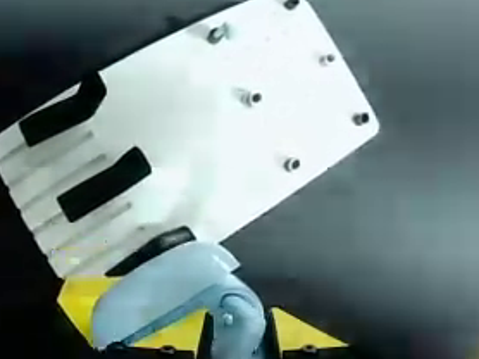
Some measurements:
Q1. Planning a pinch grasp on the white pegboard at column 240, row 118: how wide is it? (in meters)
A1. The white pegboard at column 240, row 118: about 0.161 m.

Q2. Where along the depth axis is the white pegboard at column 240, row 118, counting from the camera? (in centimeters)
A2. The depth is 28.4 cm.

